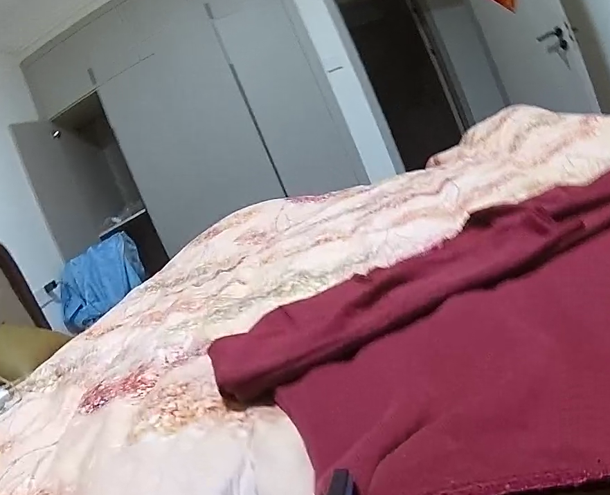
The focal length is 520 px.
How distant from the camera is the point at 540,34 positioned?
88.15 inches

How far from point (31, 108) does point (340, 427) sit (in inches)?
134.08

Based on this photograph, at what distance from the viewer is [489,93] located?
3.993 m

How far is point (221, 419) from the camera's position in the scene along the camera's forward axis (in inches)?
14.63

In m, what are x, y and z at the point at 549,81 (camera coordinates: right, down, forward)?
(1.200, -0.910, 2.349)

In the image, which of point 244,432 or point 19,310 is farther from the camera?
point 19,310

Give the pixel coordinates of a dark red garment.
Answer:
[569, 348]

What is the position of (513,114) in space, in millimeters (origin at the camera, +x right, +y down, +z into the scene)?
(619, -435, 1466)

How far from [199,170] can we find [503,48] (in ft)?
6.163

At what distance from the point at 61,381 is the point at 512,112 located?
4.637 ft

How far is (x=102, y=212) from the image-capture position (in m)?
3.307

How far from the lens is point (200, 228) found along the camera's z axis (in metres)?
3.045

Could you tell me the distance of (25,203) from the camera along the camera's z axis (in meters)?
2.596

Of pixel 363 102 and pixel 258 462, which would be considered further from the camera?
pixel 363 102

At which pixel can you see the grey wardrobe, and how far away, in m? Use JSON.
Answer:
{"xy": [222, 107], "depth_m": 2.939}

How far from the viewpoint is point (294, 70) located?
113.96 inches

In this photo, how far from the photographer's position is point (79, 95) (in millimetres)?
2988

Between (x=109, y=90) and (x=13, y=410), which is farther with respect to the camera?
(x=109, y=90)

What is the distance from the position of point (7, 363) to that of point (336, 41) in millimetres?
2381
